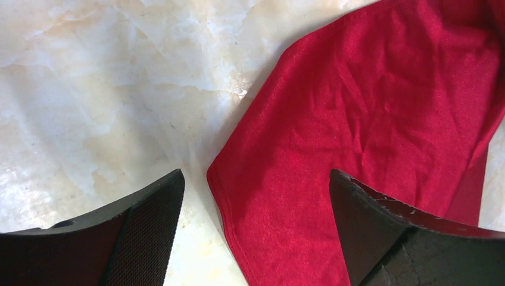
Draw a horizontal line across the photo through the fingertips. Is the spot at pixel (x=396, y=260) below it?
Yes.

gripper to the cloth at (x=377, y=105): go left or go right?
Confirmed: right.

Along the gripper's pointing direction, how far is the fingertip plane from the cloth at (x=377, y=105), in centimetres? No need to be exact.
Roughly 8 cm ahead of the tips.

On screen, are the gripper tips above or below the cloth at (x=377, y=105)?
In the image, the gripper tips are below the cloth at (x=377, y=105).

